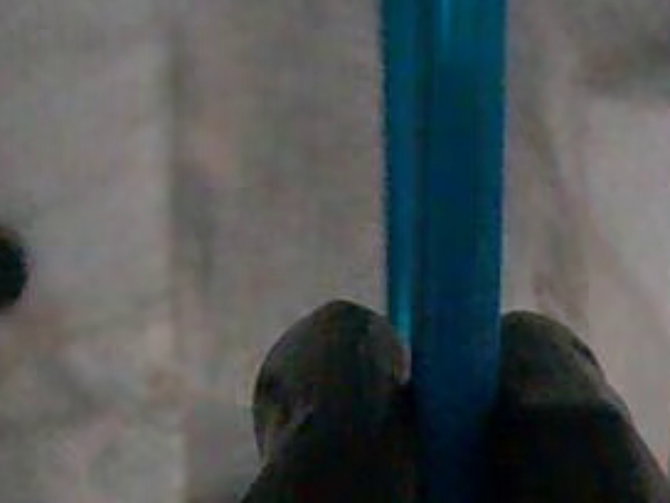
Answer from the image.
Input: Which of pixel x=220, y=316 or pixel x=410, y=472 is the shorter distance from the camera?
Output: Pixel x=410, y=472.
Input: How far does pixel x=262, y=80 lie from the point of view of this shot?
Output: The camera is 0.714 meters from pixel x=262, y=80.
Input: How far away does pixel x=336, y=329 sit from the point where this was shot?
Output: It's about 0.093 meters away.
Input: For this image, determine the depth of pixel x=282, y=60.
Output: 0.717 meters or so.
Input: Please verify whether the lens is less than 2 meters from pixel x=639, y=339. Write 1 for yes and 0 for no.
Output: 1
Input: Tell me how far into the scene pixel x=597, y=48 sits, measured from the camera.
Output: 0.778 meters or so.
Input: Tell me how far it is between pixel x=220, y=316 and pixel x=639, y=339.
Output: I get 0.331 meters.
